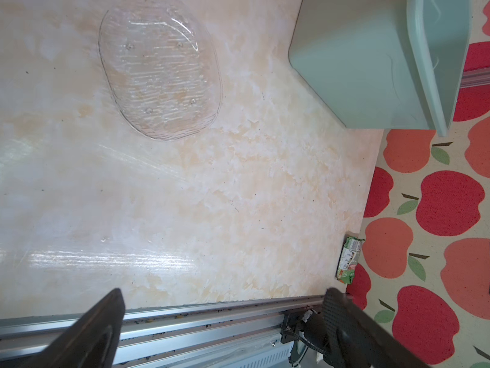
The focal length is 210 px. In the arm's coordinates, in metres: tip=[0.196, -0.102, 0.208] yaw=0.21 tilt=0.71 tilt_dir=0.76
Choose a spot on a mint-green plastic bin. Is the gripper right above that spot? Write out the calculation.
Mint-green plastic bin: pixel (379, 55)
Going straight down, the gripper lands at: (126, 209)
Error right in the image ~ 0.322 m
Error up in the image ~ 0.197 m
Image right, in the arm's axes = (cos(yaw), sin(yaw)) = (cos(0.21), sin(0.21)) = (0.978, 0.208)
Image up, in the arm's axes = (-sin(yaw), cos(yaw)) = (-0.208, 0.978)
Move = error right * image right + error up * image up = 0.322 * (0.978, 0.208) + 0.197 * (-0.208, 0.978) = (0.274, 0.260) m
Target = tip + move = (0.196, -0.102) + (0.274, 0.260) = (0.470, 0.158) m
Distance to move = sqrt(0.274**2 + 0.260**2) = 0.378 m
Lined up (within 0.02 m)? 0.378 >= 0.02, so no
